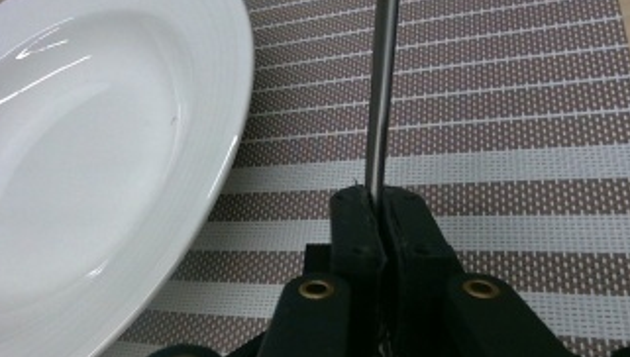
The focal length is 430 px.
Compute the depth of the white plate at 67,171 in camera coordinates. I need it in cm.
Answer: 19.4 centimetres
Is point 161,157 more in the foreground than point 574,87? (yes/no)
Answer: no
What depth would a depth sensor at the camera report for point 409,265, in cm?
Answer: 7.2 centimetres
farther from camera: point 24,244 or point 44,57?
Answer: point 44,57
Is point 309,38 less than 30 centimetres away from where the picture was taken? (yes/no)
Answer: yes
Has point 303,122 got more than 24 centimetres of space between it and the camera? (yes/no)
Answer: no
